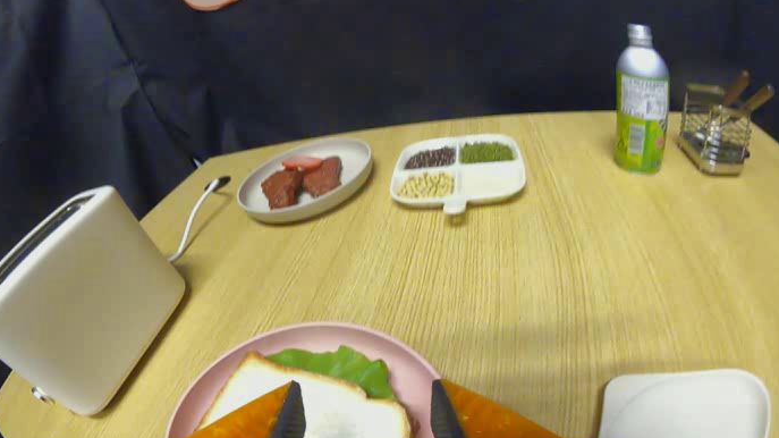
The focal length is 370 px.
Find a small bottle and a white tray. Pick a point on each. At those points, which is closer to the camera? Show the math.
Small bottle: at (641, 65), depth ≈ 26.7 cm
White tray: at (484, 180), depth ≈ 39.6 cm
Depths: 26.7 < 39.6
Answer: small bottle
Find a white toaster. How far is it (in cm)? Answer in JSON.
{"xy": [70, 305], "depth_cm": 23.8}
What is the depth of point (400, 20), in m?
0.574
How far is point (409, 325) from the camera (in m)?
0.280
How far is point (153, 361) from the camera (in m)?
0.313
